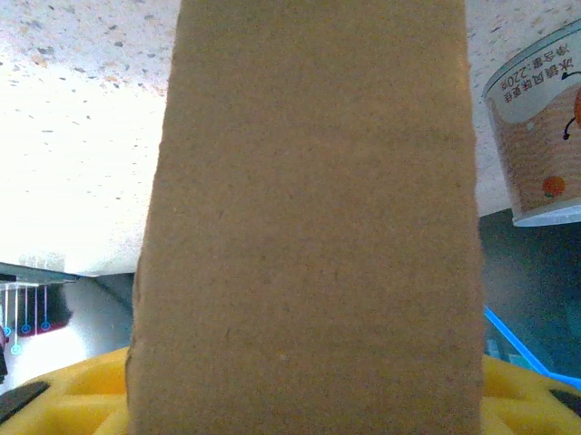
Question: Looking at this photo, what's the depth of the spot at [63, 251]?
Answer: 41.2 cm.

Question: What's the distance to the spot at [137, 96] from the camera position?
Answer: 13.1 cm.

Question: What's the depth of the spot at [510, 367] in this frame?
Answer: 6.8 cm.

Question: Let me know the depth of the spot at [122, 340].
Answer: 77.6 cm.

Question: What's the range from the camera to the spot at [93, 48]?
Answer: 10.4 cm.

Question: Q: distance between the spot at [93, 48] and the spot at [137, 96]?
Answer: 2.7 cm.

